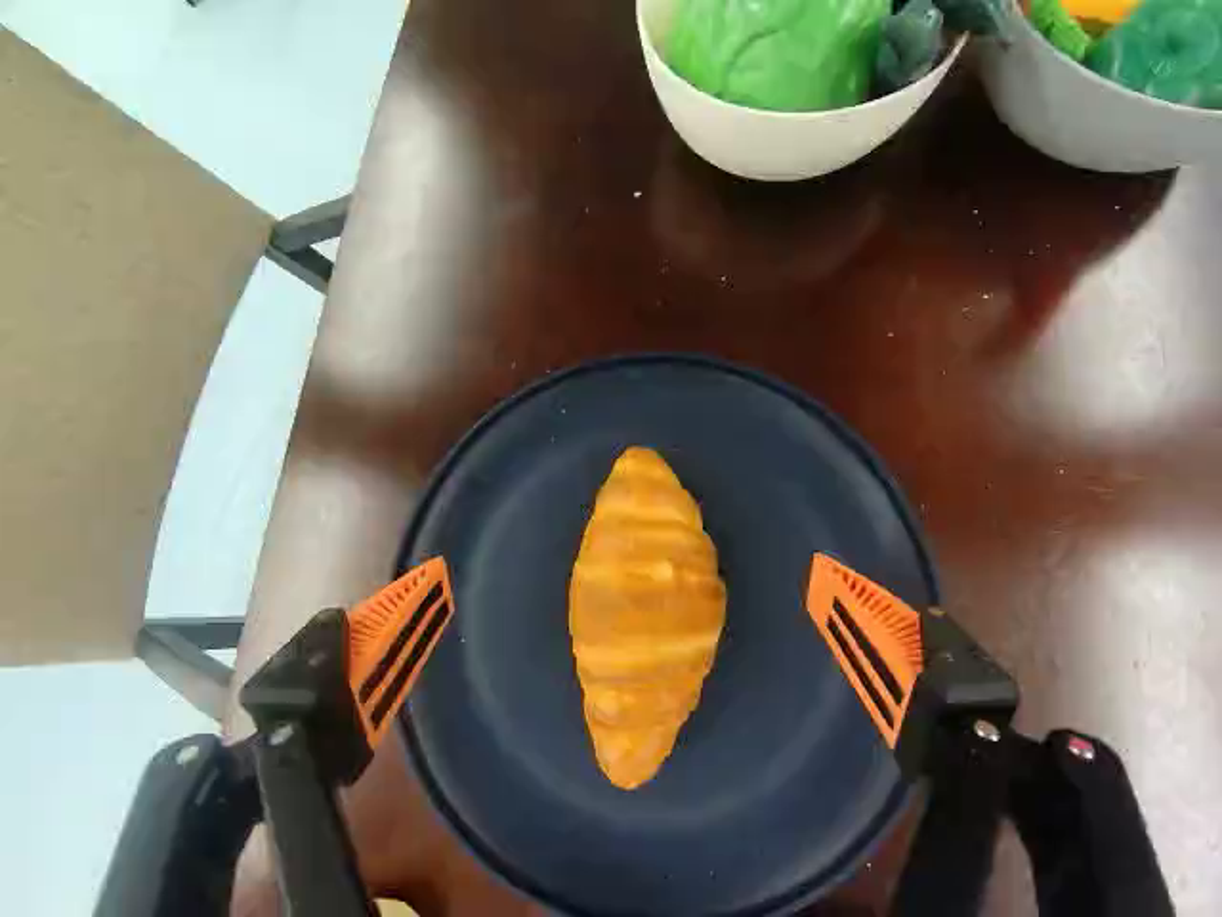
### To pick up the croissant, how wide is it across?
(a) 0.065 m (b) 0.042 m
(a) 0.065 m

### How far does the dark blue plate lie from the point of view of this shot?
(a) 0.093 m (b) 0.196 m
(b) 0.196 m

### What size is the croissant along its longest edge?
(a) 0.140 m (b) 0.297 m
(a) 0.140 m

